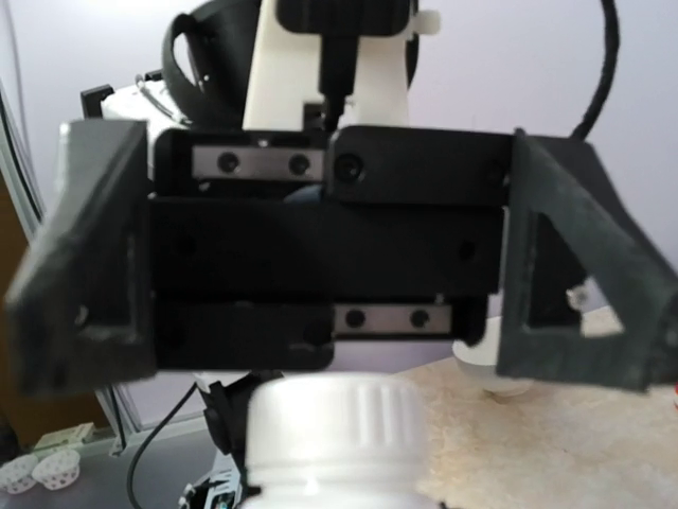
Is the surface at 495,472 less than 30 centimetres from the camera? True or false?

False.

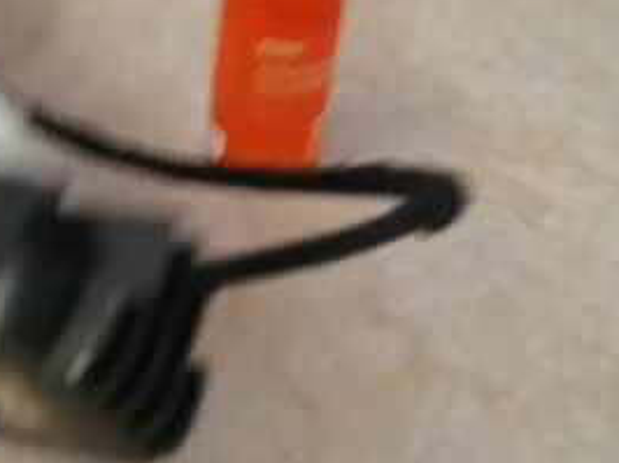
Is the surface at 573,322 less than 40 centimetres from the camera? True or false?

False.

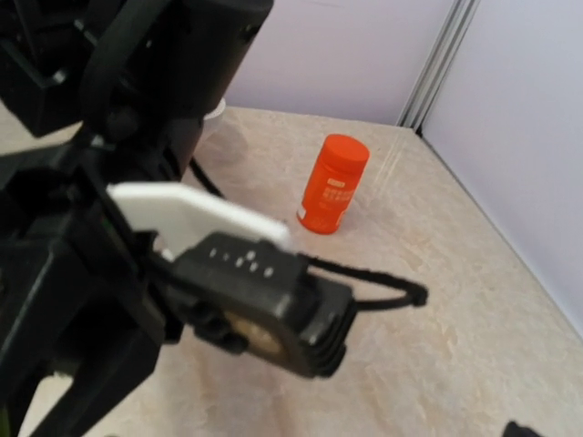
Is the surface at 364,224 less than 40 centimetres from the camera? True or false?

False.

